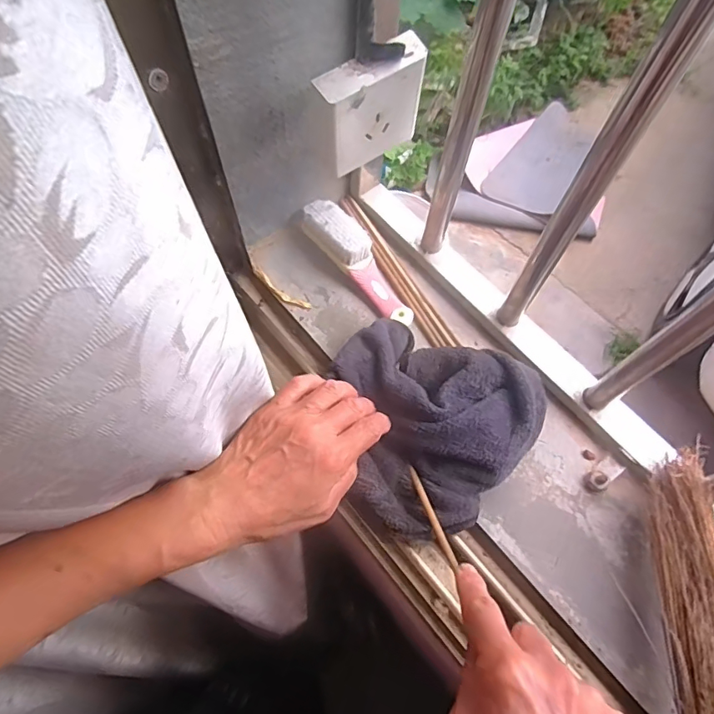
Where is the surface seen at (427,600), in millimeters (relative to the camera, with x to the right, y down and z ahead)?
(52, 180, 362)

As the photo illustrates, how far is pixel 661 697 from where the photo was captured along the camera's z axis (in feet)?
1.15

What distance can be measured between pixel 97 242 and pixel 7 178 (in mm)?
29

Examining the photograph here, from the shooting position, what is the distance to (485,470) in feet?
1.24

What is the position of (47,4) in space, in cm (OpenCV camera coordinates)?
(-4.9, -5.6, 7.8)

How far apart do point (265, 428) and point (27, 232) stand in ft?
0.86

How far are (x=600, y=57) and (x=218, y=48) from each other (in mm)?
2099

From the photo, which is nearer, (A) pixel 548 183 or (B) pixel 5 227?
(B) pixel 5 227

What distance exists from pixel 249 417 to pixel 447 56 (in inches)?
61.55

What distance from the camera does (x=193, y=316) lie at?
0.17m

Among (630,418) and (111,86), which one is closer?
(111,86)

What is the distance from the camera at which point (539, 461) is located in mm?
433

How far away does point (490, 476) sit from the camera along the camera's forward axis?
1.243 feet

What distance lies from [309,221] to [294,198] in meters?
0.03

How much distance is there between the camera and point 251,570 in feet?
1.35

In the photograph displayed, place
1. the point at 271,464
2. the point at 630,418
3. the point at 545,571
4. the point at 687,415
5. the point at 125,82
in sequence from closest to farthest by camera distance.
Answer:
the point at 125,82
the point at 271,464
the point at 545,571
the point at 630,418
the point at 687,415

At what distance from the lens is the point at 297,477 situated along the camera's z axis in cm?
31.9

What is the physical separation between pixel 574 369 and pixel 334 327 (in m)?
0.23

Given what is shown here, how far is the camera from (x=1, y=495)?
0.15 metres

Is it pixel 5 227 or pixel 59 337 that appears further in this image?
pixel 59 337

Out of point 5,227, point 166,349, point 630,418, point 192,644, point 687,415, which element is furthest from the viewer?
point 687,415

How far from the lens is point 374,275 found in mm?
486

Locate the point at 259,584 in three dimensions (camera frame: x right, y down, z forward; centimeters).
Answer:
(-8.3, 19.4, 41.8)
